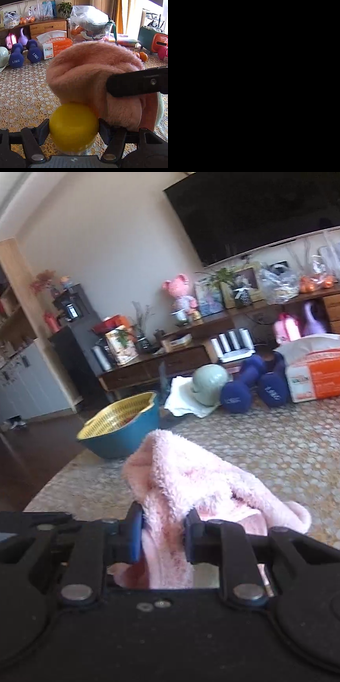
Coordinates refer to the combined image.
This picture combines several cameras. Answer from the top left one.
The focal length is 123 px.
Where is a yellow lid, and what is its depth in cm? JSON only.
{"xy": [74, 127], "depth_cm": 11.6}
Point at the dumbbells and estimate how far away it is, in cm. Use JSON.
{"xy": [16, 56], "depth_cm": 42.5}
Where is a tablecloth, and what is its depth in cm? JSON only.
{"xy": [9, 100], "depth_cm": 31.8}
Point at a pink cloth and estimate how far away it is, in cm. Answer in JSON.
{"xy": [91, 74], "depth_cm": 11.7}
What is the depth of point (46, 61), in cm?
49.3
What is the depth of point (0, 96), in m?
0.329
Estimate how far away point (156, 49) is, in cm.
56.6
